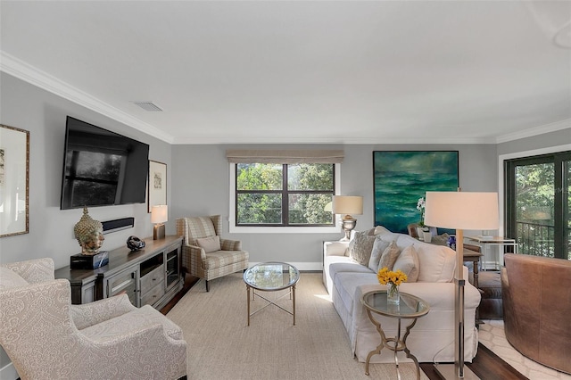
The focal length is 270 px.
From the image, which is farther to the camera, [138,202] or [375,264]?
[138,202]

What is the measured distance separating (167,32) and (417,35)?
5.07 feet

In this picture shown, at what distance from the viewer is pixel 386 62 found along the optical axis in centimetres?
200

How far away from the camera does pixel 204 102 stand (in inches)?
113

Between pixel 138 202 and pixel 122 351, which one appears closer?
pixel 122 351

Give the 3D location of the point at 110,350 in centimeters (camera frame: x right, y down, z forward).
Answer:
(-101, 92, 153)

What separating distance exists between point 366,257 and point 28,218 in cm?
335

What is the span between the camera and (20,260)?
81.7 inches

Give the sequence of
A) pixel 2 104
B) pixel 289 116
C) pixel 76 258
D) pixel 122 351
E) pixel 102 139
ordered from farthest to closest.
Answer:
pixel 289 116, pixel 102 139, pixel 76 258, pixel 2 104, pixel 122 351

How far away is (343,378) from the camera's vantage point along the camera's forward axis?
2.02 m

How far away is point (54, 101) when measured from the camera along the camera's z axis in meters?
2.41

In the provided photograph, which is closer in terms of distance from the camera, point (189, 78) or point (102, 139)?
point (189, 78)

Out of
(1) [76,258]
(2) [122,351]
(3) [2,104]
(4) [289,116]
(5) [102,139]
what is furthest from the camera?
(4) [289,116]

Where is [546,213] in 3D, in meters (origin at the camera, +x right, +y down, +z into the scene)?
(3.91, 0.35, 3.98)

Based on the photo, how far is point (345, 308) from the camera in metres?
2.63

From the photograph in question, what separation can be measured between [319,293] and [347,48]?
3.10m

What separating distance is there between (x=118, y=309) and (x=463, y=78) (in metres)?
3.38

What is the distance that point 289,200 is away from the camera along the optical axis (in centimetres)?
489

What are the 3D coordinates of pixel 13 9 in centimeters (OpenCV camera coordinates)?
(-146, -97, 143)

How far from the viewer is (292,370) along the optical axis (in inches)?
83.3

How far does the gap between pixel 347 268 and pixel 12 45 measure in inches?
139

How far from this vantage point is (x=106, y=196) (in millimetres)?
2938

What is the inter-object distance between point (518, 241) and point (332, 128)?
144 inches
